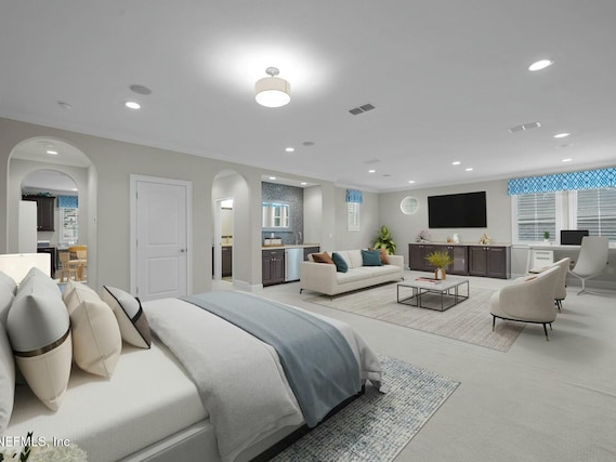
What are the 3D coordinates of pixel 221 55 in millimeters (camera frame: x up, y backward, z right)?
(1414, -2325, -701)

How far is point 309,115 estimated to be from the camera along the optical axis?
139 inches

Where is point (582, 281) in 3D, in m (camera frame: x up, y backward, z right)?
(-0.94, -5.55, 5.07)

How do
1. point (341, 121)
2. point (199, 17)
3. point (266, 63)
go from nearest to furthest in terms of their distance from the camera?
point (199, 17)
point (266, 63)
point (341, 121)

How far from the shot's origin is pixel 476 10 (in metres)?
1.90

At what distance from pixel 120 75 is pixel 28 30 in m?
0.65

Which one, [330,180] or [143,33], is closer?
[143,33]

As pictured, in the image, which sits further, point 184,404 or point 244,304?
point 244,304

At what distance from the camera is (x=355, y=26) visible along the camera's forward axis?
6.66 feet

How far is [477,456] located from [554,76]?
314 cm

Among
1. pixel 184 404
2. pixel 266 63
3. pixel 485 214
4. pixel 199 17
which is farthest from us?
pixel 485 214

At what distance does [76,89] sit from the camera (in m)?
2.83

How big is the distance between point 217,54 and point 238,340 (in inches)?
85.5

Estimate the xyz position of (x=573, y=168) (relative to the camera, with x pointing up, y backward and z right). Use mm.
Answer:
(1348, -6436, 5676)

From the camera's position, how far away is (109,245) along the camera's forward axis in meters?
4.08

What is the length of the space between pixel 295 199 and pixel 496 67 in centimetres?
590

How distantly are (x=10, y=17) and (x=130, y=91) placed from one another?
1.04 metres

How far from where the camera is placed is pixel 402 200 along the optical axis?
31.3 ft

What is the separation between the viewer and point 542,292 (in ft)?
10.7

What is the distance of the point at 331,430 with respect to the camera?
184 cm

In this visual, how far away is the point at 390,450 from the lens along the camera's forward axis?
169 centimetres

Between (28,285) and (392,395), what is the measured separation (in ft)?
7.98

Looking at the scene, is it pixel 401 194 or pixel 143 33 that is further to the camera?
pixel 401 194
